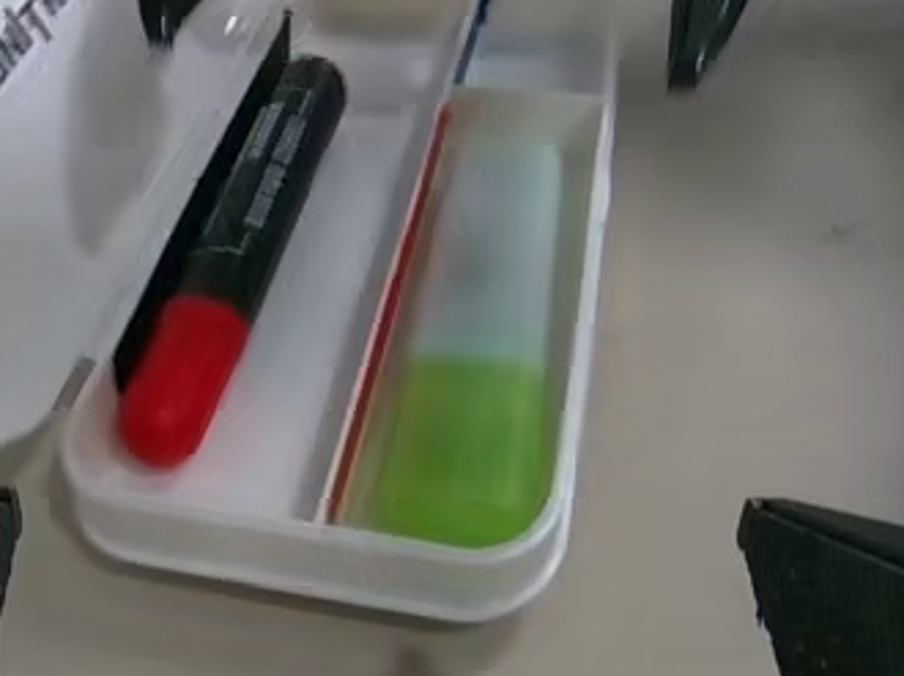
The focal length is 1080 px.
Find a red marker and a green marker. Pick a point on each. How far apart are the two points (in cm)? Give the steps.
Red marker: pixel (176, 392), depth ≈ 18.7 cm
Green marker: pixel (467, 433), depth ≈ 17.9 cm
Difference across the image ≈ 5.0 cm
Depth difference = 18.7 − 17.9 = 0.8 cm
Distance = √(difference across the image² + depth difference²) = √(5.0² + 0.8²) = 5.1 cm
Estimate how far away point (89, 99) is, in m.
0.211
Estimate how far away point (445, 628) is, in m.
0.173
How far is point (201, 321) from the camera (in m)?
0.196
